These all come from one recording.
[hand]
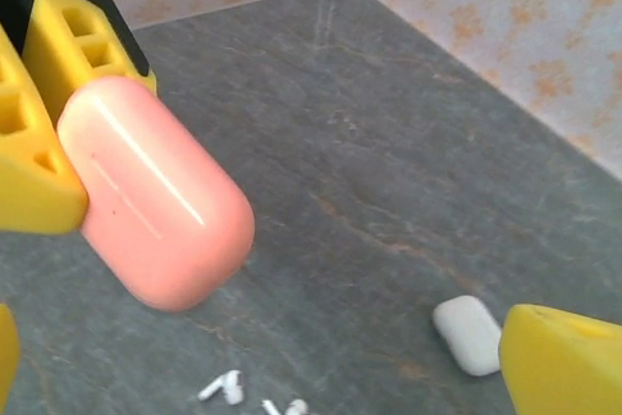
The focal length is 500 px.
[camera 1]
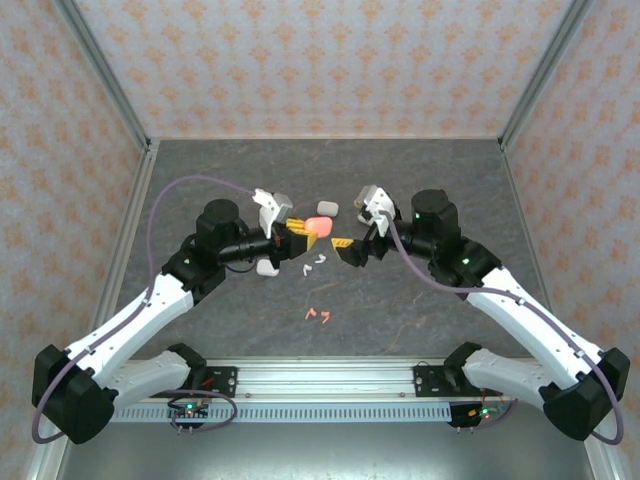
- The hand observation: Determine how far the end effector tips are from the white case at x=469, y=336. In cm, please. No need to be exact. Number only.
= 35
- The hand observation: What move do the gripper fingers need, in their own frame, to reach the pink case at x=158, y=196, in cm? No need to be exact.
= 2 to the left, 1 up, 3 forward
